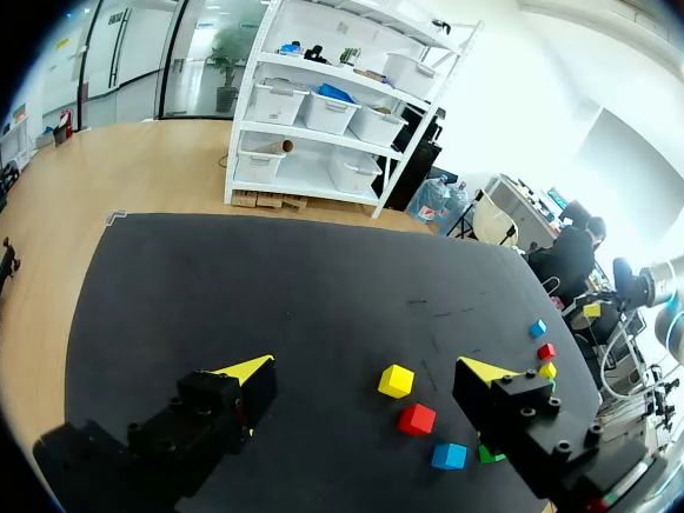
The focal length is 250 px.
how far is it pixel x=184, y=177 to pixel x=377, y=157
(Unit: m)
1.48

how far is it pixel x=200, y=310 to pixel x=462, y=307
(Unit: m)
0.44

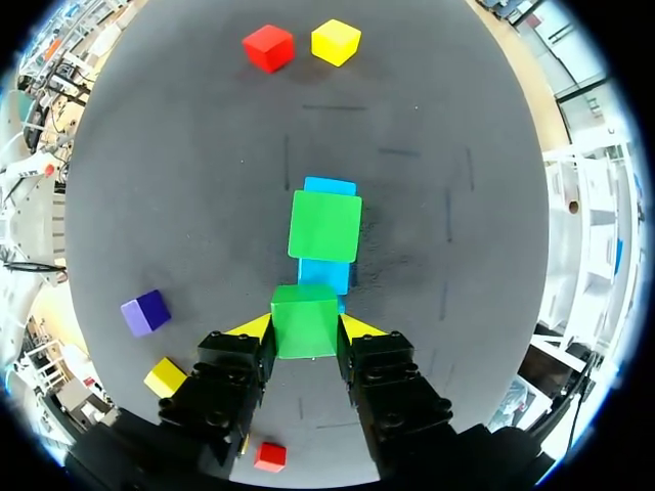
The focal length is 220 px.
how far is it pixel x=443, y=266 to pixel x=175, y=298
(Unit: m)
0.22

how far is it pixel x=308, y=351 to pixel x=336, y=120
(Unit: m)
0.15

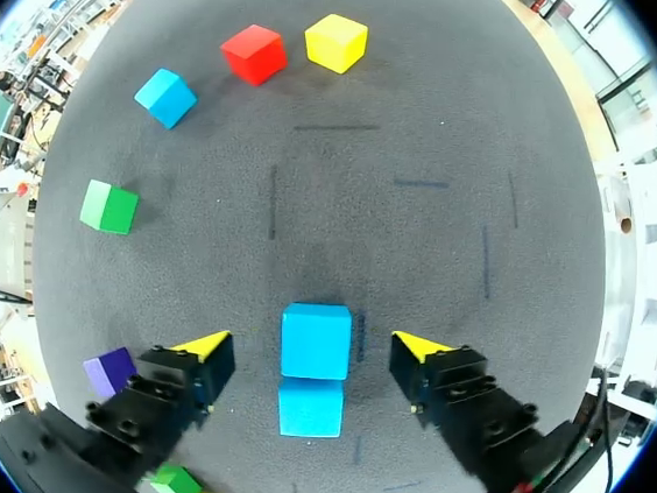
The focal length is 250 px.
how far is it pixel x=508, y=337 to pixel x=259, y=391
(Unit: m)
0.16

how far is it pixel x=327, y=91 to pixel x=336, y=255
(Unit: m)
0.11

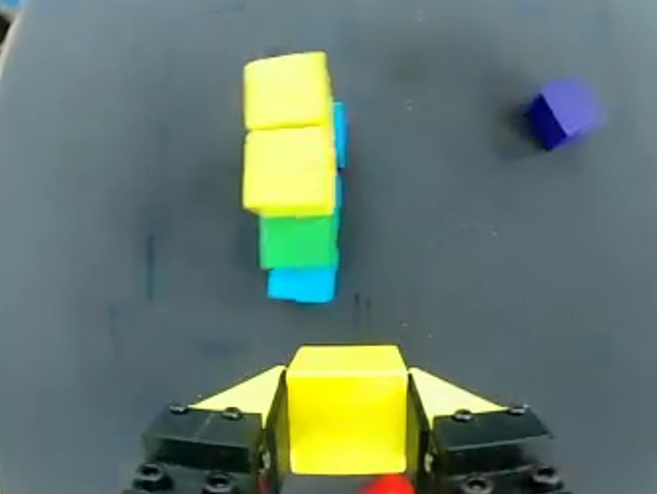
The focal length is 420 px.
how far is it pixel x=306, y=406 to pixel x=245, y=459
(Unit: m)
0.03

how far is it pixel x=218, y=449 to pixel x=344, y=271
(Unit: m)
0.17

